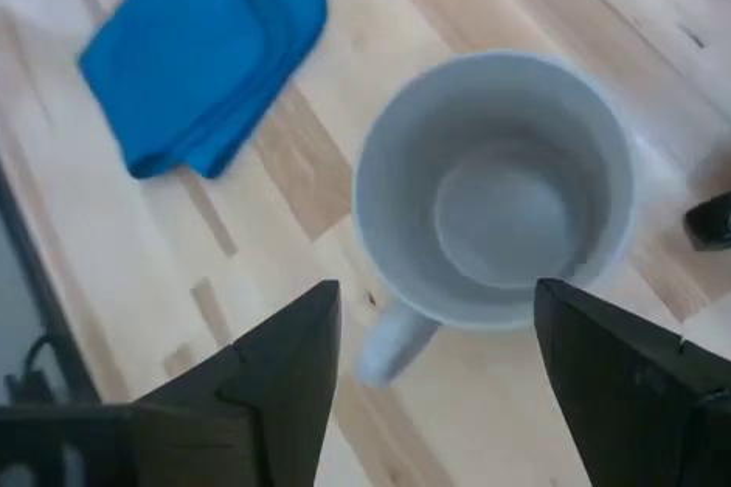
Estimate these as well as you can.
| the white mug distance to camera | 27.3 centimeters |
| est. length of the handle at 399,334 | 3.4 centimeters |
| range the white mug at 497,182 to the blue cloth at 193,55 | 21.9 centimeters |
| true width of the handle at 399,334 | 2.1 centimeters |
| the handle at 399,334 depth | 18.8 centimeters |
